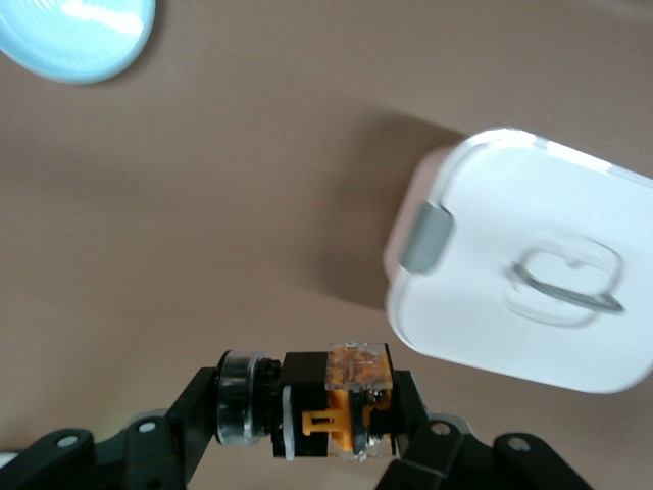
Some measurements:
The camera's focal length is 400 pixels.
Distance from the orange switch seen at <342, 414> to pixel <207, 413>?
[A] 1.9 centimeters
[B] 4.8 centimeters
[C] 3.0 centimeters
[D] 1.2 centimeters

B

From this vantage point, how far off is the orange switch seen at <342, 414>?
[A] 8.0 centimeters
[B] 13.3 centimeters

B

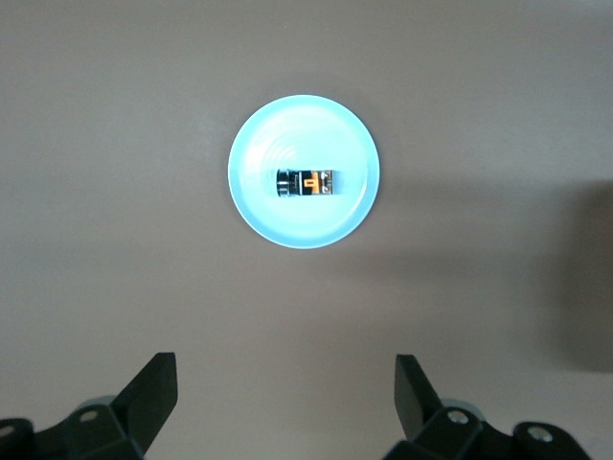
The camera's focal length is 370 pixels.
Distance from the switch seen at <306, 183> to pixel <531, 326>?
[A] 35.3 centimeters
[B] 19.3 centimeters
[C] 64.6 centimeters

A

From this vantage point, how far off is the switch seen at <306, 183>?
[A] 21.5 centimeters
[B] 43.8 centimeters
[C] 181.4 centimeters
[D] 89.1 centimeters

B

